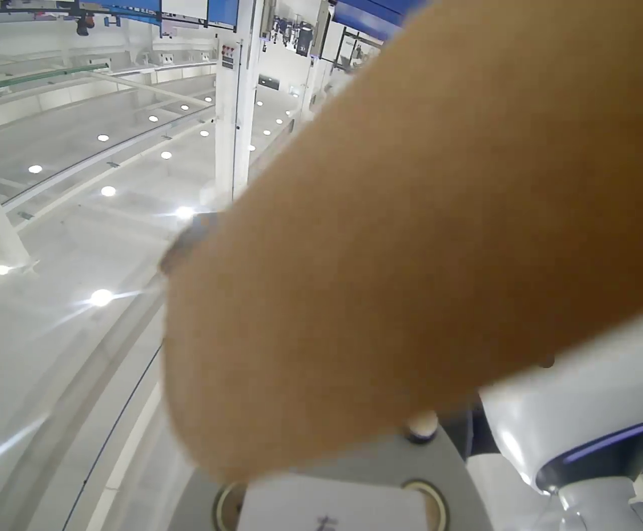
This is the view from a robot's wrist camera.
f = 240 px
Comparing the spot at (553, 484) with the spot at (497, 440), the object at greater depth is the spot at (497, 440).
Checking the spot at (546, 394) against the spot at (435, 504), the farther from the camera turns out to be the spot at (546, 394).
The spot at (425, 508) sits 4.3 centimeters from the camera.
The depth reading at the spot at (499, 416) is 37.2 centimeters.
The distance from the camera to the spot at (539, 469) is 30.3 centimeters.
